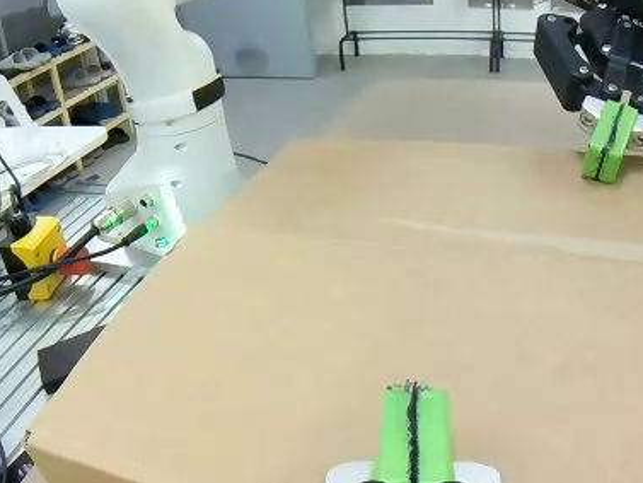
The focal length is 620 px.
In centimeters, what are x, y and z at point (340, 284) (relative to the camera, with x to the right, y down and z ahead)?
(0.7, 1.6, 23.4)

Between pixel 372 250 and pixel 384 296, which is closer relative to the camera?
pixel 384 296

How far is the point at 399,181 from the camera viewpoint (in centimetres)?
30.5

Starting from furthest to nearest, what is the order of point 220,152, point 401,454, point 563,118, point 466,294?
point 220,152 → point 563,118 → point 466,294 → point 401,454

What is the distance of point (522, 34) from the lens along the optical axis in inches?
151.44

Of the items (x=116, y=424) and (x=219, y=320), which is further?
(x=219, y=320)

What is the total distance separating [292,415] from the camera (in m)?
0.179

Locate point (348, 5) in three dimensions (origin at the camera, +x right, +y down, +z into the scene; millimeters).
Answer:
(169, -1651, 4137)

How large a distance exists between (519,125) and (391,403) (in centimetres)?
54.6

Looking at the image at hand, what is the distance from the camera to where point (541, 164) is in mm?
303

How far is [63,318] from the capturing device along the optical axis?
0.682 meters

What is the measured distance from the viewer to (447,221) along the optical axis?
265 millimetres

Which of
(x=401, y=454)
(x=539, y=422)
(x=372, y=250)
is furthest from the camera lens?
(x=372, y=250)

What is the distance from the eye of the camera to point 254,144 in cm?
308.5

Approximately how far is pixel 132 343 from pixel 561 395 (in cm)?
14.9

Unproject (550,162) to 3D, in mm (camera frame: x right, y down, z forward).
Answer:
(118, -41, 304)

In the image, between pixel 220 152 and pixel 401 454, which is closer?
pixel 401 454

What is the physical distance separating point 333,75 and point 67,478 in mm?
3956

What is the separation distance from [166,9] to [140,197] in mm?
234

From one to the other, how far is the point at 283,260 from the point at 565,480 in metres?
0.146

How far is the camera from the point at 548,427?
0.524 feet

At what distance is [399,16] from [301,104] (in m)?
1.148

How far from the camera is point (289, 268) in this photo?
24.9 cm
